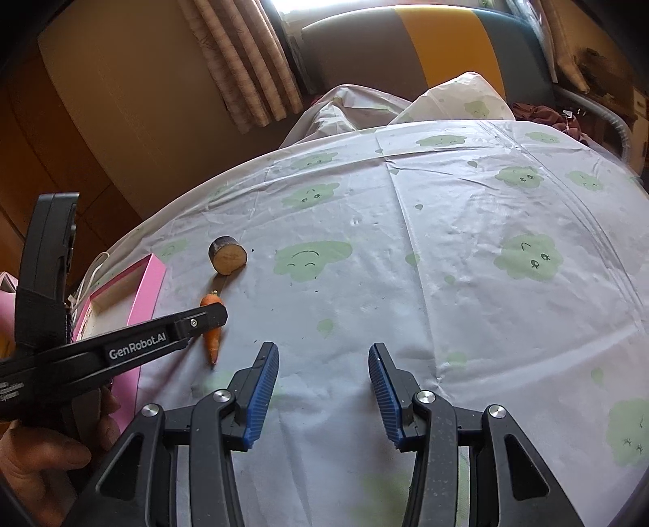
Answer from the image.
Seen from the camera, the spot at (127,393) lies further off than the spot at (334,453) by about 1.9 inches.
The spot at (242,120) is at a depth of 33.7 inches.
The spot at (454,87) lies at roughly 14.2 inches from the camera.
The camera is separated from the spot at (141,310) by 8.4 inches.
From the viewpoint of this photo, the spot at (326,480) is 3.8 inches away.
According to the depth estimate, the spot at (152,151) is 41.7 inches from the camera.
